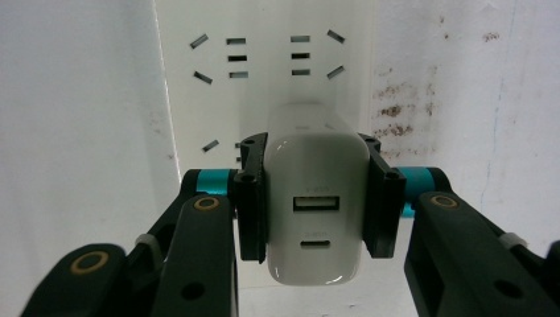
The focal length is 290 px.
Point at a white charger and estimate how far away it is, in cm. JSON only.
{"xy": [316, 151], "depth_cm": 8.3}
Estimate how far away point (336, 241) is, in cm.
9.3
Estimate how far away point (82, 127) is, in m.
0.145
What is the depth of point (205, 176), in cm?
8.9
